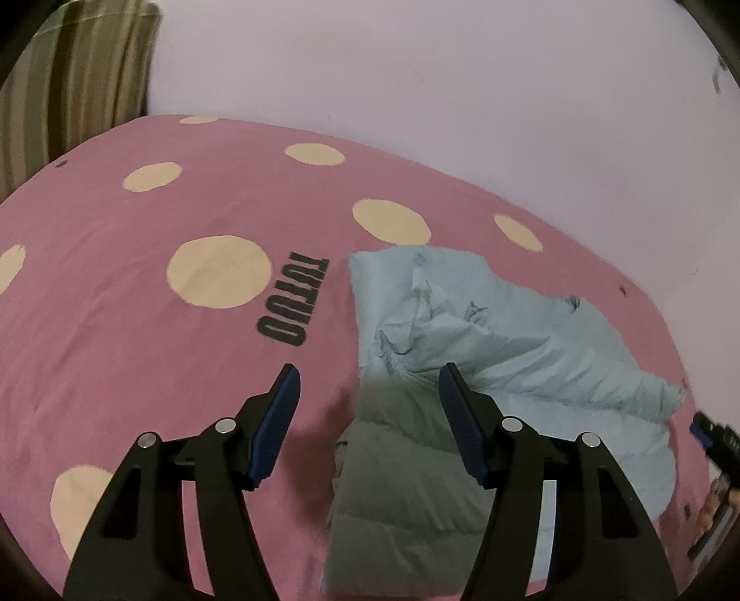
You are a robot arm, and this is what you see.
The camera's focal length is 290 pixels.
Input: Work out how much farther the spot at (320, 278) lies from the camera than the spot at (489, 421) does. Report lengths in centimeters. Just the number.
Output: 20.7
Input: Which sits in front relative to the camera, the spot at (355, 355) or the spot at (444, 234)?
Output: spot at (355, 355)
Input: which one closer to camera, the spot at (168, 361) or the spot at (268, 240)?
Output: spot at (168, 361)
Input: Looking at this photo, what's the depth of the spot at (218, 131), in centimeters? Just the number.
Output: 48.3
